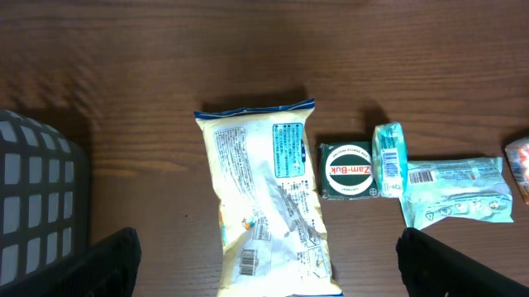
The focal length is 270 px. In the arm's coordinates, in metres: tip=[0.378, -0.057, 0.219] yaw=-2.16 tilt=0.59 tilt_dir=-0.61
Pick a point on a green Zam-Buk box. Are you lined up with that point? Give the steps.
Green Zam-Buk box: pixel (345, 176)
Spot straight below the gripper: (262, 205)
Offset right in the image: about 0.092 m
Offset up in the image: about 0.031 m
Image right, in the arm's axes = (cos(yaw), sin(yaw)) = (cos(-2.16), sin(-2.16)) = (-0.556, -0.831)
Image up, in the arm's axes = (-sin(yaw), cos(yaw)) = (0.831, -0.556)
Move = offset right * image right + offset up * image up = 0.092 * (-0.556, -0.831) + 0.031 * (0.831, -0.556) = (-0.025, -0.094) m
New position = tip + move = (0.378, -0.057) + (-0.025, -0.094) = (0.353, -0.151) m
Length of the move = sqrt((-0.025)^2 + (-0.094)^2) = 0.097 m
Lined up (within 0.02 m)? 0.097 >= 0.02, so no
